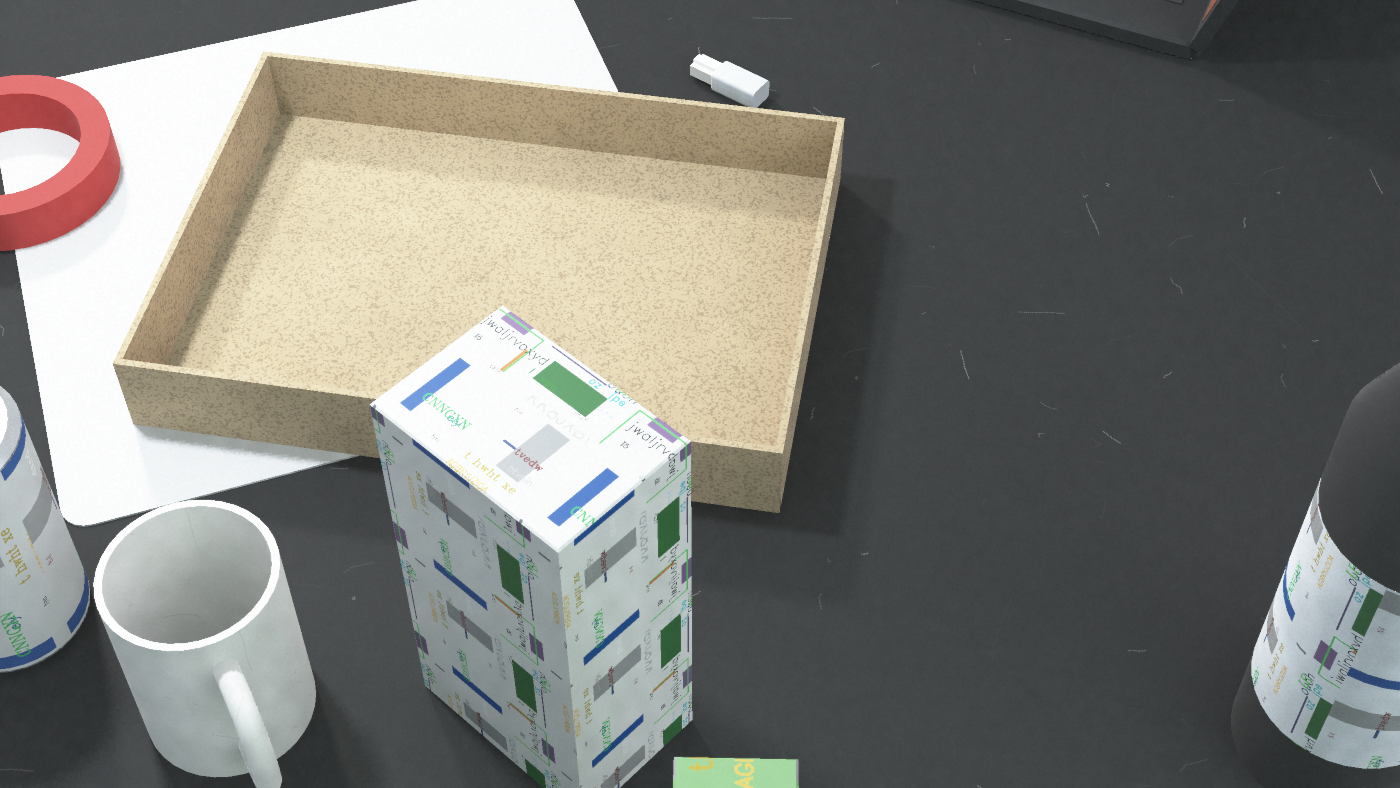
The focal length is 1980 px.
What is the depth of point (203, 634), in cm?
82.9
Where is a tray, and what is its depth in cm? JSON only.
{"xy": [474, 220], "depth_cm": 99.3}
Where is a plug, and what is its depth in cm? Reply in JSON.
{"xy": [731, 80], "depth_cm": 104.9}
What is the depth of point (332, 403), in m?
0.874
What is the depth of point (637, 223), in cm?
99.1
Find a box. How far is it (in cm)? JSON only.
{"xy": [543, 552], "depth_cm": 65.1}
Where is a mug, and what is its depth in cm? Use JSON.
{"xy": [198, 597], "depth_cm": 81.0}
